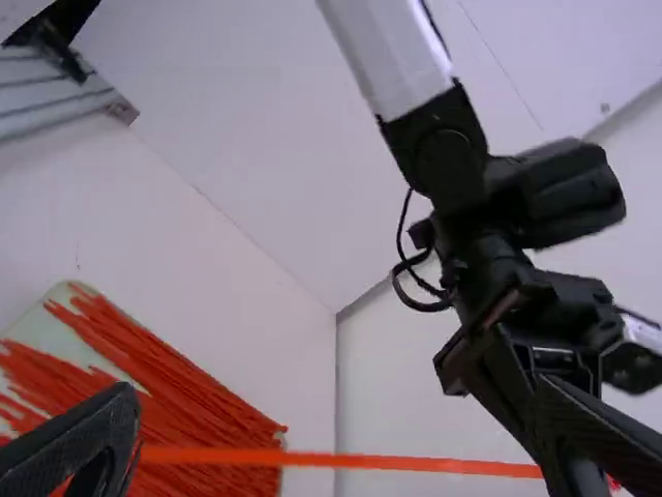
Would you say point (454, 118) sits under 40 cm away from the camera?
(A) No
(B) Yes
(B)

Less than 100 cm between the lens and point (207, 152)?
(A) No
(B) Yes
(B)

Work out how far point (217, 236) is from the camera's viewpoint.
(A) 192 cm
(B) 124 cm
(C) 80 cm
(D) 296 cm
(C)

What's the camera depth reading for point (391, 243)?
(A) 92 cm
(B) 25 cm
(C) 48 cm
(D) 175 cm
(A)

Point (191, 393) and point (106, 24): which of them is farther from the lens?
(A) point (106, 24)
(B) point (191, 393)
(A)

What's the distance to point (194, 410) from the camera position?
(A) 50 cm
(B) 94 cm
(A)

